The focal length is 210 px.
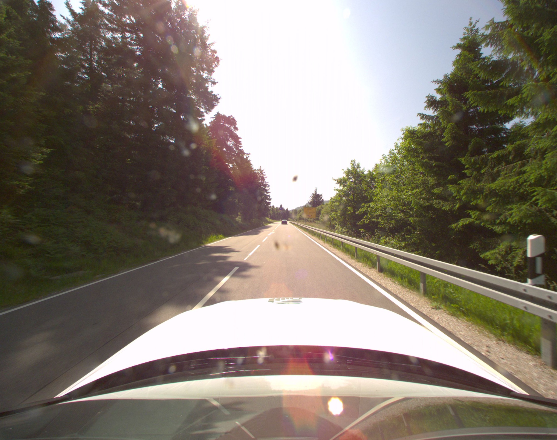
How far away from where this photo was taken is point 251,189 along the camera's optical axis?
44328 millimetres

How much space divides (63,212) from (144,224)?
516 centimetres

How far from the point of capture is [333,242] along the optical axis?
11.8m

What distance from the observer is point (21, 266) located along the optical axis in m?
6.18

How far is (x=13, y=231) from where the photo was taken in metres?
6.88

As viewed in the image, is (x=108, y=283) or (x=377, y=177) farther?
(x=377, y=177)

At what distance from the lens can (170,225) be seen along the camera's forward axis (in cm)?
1666

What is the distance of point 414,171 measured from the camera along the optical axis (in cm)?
1546

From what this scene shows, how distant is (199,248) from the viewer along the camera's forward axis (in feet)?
39.1

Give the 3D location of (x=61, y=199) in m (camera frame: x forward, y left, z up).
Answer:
(11.23, 11.91, 1.02)

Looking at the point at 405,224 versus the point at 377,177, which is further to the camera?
the point at 377,177

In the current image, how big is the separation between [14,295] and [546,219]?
1303cm

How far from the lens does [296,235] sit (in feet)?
62.5

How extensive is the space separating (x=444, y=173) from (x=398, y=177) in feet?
20.2

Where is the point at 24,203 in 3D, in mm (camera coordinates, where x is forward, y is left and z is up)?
(8391, 10393, 618)

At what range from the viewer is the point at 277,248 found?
1116 centimetres

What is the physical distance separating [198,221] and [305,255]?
14.9 metres

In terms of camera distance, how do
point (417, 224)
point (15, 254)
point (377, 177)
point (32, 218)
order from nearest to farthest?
1. point (15, 254)
2. point (32, 218)
3. point (417, 224)
4. point (377, 177)

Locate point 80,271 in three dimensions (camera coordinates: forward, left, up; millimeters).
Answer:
(6711, 6519, -1680)

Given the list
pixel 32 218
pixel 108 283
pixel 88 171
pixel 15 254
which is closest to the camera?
pixel 108 283

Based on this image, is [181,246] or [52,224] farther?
[181,246]

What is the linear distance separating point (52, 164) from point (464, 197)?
68.3 ft

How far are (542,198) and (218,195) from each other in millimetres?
35229
